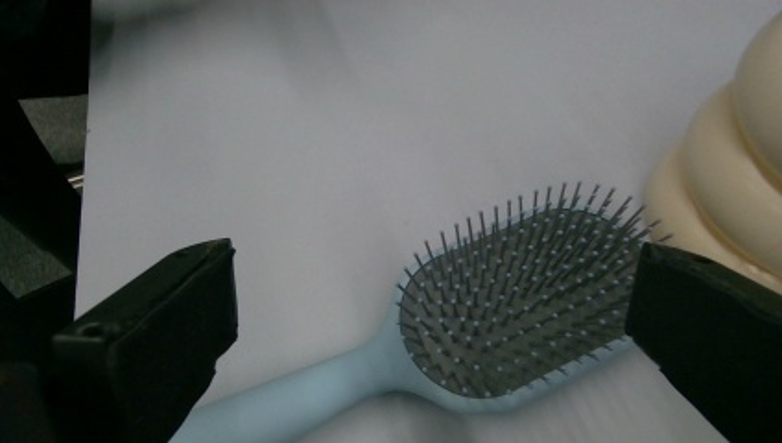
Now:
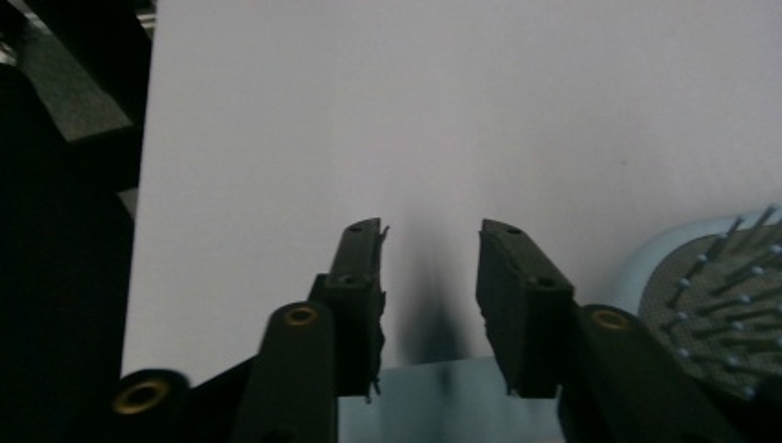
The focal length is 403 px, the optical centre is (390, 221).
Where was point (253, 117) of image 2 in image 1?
[156, 241]
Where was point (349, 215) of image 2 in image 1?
hidden
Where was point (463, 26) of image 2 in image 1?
[297, 154]
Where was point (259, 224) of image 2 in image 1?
hidden
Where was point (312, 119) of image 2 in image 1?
[198, 234]
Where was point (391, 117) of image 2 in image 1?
[253, 222]
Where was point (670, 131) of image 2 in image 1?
[431, 196]
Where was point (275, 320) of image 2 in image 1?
on the gripper
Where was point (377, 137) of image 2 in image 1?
[244, 237]
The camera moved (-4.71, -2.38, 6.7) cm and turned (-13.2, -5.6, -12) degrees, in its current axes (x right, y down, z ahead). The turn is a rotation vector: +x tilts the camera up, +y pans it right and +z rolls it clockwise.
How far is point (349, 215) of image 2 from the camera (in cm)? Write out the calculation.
Match in image 1: hidden, so can't triangulate
Estimated depth: about 14.0 cm
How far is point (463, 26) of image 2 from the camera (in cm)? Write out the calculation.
Match in image 1: (297, 154)
Lens distortion: small
With the camera's turn undone = (297, 154) rotated by (13.2, 5.6, 12) degrees = (359, 40)
Parallax in x = 359 - 463 = -104 px
Pixels from centre = 359 - 390 = -31 px
Depth = (focal length * move right - pixels from centre * move ahead) / parallax = (403 * (-4.71) - (-31) * 6.7) / (-104) = (-1898.13 - (-207.7)) / (-104) = -1690.43 / (-104) = 16.3 cm
